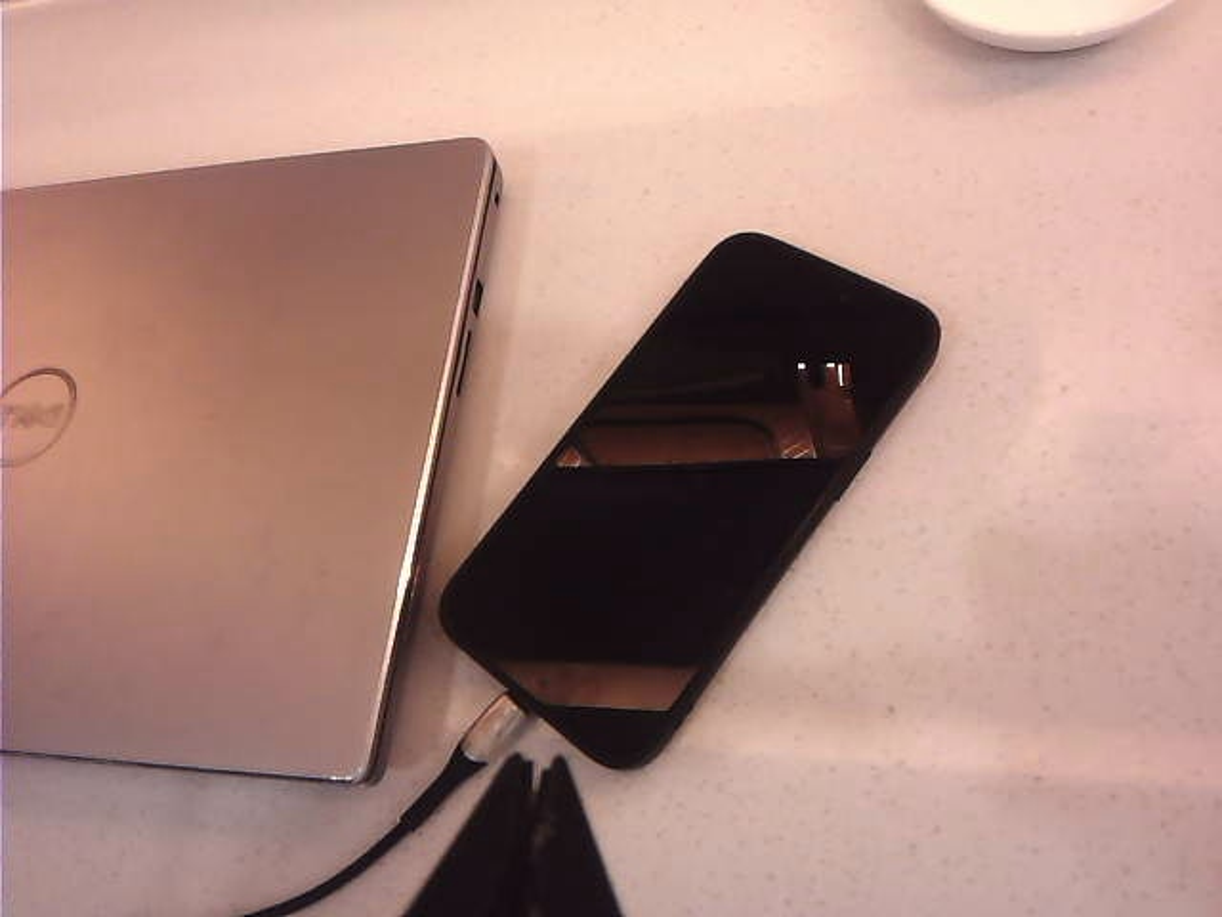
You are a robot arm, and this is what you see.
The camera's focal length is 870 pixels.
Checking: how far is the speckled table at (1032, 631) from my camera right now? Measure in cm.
22.8 centimetres

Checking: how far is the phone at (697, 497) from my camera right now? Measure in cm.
25.5 centimetres

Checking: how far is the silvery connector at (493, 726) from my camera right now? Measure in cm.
24.4 centimetres

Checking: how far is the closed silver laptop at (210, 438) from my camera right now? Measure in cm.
29.0 centimetres

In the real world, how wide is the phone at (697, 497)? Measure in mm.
81 millimetres

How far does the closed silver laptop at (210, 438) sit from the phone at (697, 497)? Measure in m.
0.164 metres

